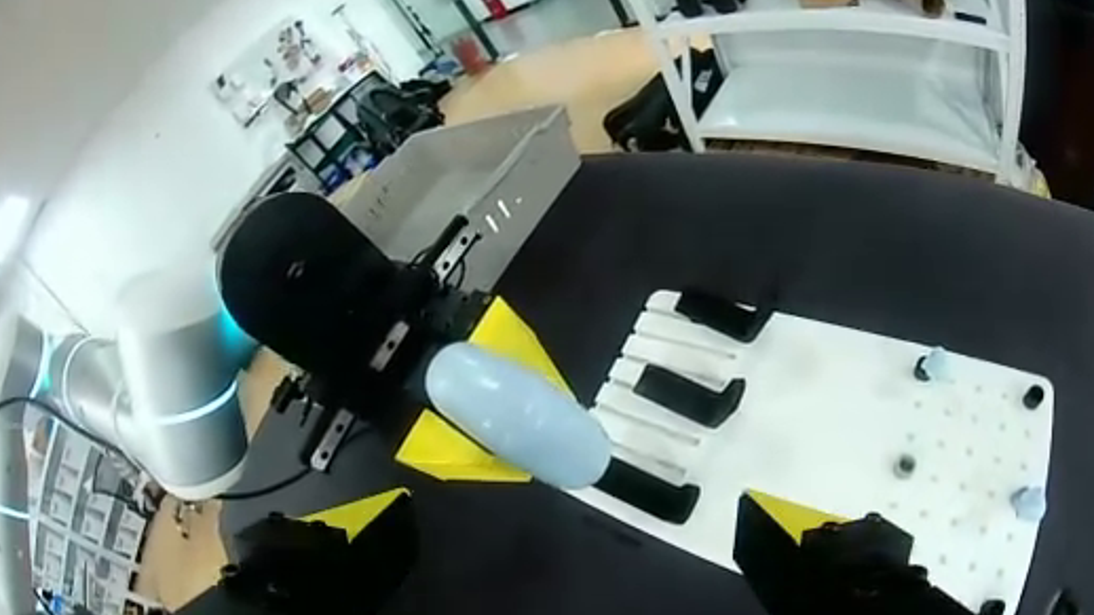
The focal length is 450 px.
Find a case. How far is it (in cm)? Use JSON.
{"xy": [514, 417], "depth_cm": 10.8}
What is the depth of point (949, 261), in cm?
23.6
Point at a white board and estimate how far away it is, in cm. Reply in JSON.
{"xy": [847, 408], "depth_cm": 22.2}
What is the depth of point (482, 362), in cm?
11.3
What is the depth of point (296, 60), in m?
2.891
